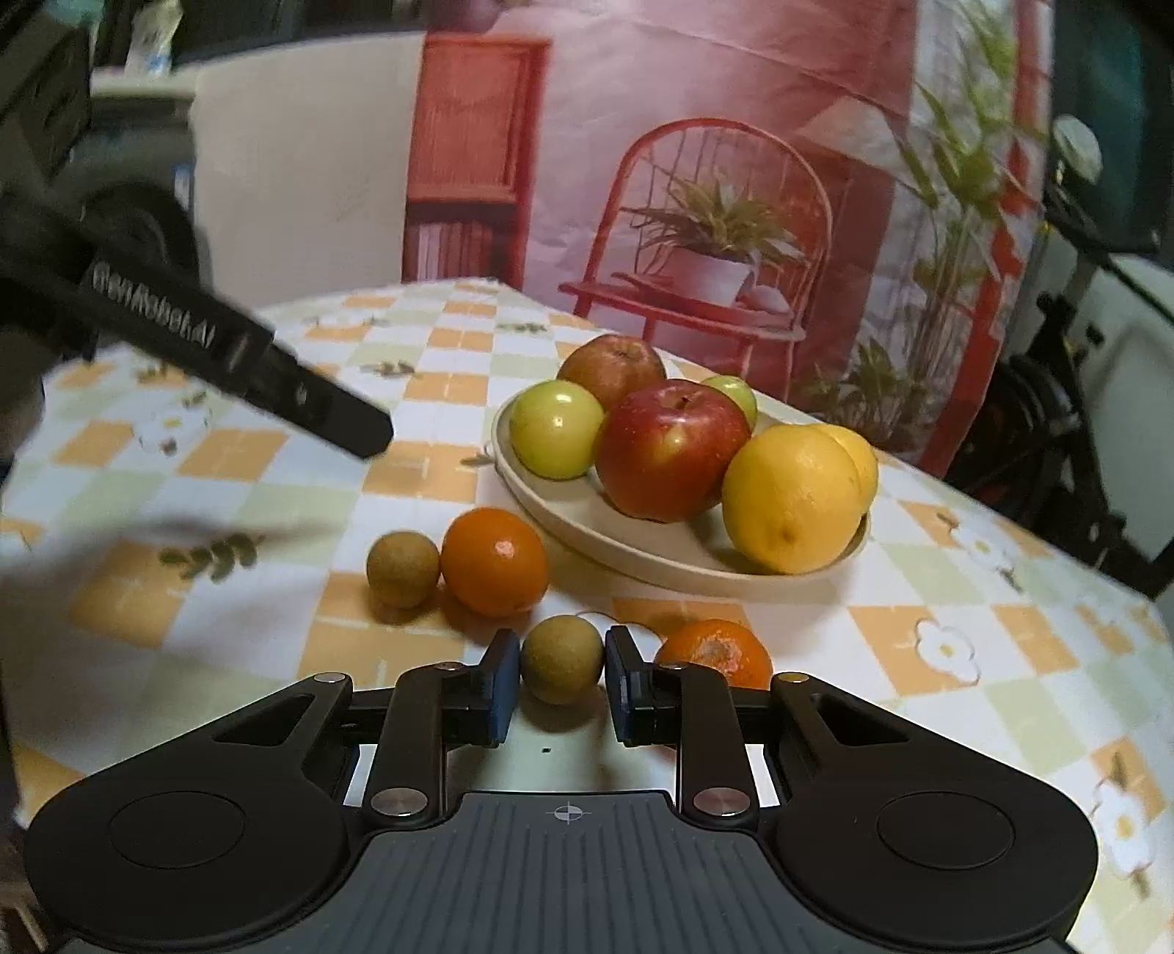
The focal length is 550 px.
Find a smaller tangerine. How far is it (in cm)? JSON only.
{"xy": [727, 647], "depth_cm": 15.7}
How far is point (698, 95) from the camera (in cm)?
67.9
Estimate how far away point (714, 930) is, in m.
0.038
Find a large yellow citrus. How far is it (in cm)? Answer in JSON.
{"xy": [792, 485], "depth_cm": 17.9}
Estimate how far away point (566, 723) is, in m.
0.160
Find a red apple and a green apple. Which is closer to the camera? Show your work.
Red apple: pixel (666, 448), depth ≈ 21.3 cm
Green apple: pixel (556, 419), depth ≈ 24.5 cm
Comparison: 21.3 < 24.5
Closer: red apple
